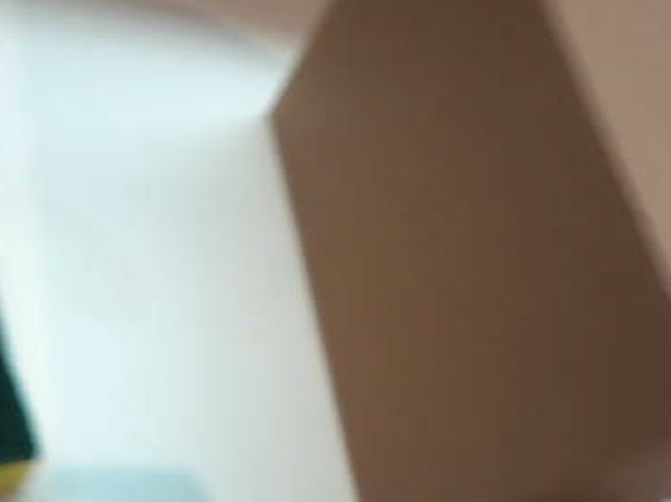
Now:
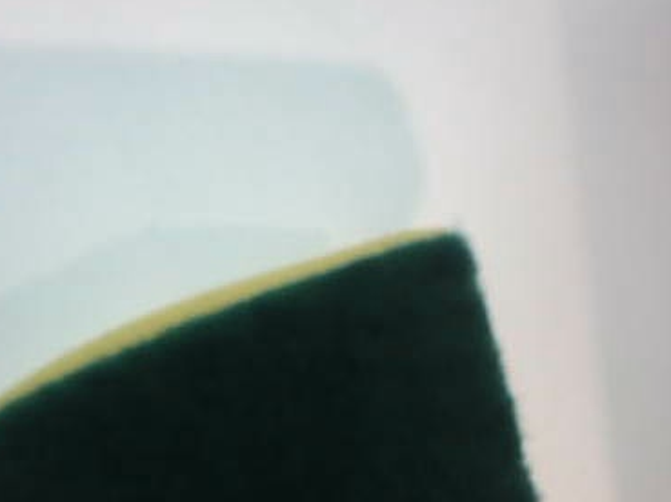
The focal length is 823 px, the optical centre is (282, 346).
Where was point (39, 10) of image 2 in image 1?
out of view
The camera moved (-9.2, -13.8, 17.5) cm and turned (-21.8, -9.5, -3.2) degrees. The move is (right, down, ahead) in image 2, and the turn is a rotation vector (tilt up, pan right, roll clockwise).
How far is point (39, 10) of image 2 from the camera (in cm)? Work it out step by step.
Same point in image 1: out of view, so can't triangulate
Estimated depth: about 10.2 cm
